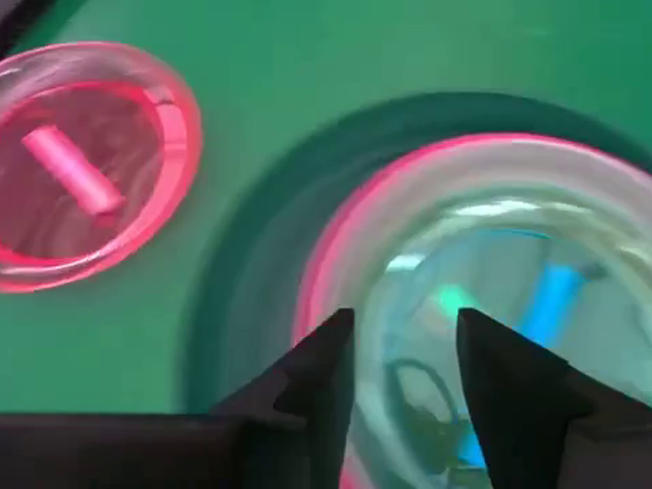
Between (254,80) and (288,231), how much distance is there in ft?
0.414

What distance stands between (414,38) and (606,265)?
185mm

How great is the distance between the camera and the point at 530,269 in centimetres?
19.9

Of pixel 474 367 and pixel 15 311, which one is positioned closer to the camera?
pixel 474 367

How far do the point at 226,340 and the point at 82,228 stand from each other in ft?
0.388

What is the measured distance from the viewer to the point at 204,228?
9.98 inches

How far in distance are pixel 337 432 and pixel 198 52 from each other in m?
0.284

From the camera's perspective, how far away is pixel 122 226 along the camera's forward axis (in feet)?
0.841

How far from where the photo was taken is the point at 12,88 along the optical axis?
0.295 m

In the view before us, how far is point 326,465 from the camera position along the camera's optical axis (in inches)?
2.72

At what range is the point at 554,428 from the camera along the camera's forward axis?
5.9cm

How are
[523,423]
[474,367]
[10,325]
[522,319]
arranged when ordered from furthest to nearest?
[10,325], [522,319], [474,367], [523,423]

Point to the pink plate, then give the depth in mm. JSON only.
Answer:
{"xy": [10, 184], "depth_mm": 275}

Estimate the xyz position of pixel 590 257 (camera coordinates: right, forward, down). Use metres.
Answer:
(0.127, 0.200, 0.006)

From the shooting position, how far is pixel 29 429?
0.037 m

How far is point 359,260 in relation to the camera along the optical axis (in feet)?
0.633

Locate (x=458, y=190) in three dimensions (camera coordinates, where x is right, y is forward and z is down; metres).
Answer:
(0.061, 0.197, -0.025)

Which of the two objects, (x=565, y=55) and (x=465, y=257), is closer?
(x=465, y=257)
